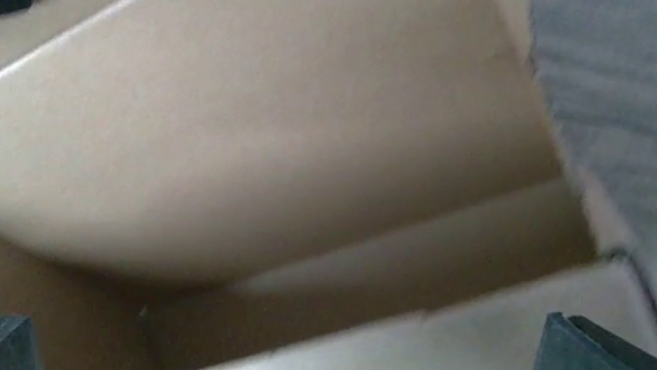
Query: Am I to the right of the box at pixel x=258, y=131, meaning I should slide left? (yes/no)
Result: Yes
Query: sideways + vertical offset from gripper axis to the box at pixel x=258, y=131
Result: Move the gripper 1 cm to the left and 3 cm down.
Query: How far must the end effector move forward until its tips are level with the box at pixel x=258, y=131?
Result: 15 cm in the pointing direction.
